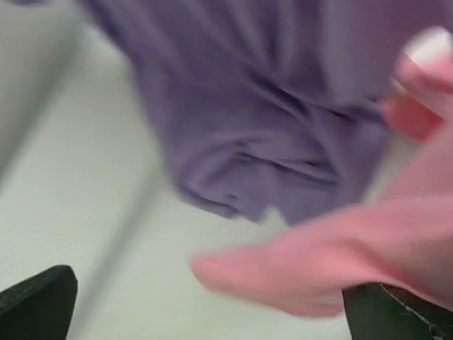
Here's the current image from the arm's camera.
The fabric at x=261, y=50 is positioned to the gripper's right.
Only counting the approach direction, the fabric at x=261, y=50 is forward of the fingertip plane by 13 in.
